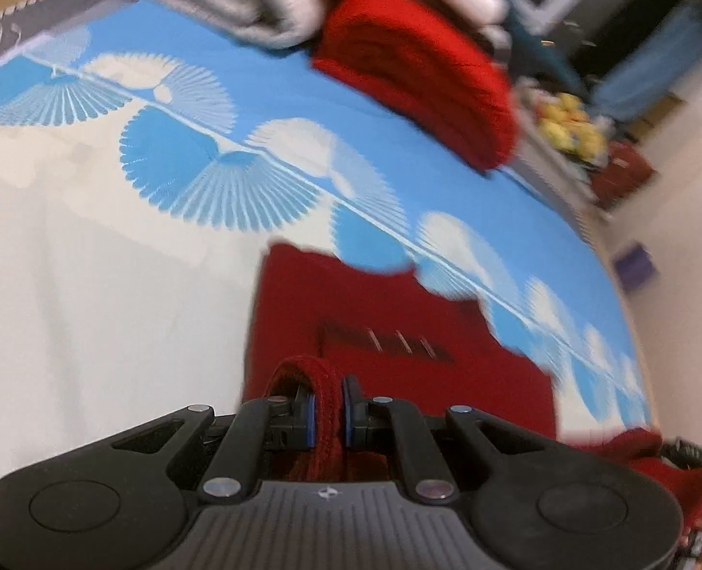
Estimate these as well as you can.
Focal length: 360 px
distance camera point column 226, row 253 0.347 m
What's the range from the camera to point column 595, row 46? 1.486 m
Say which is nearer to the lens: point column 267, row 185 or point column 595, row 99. point column 267, row 185
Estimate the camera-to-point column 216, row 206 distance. 0.369 m
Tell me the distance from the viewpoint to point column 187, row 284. 0.306 m
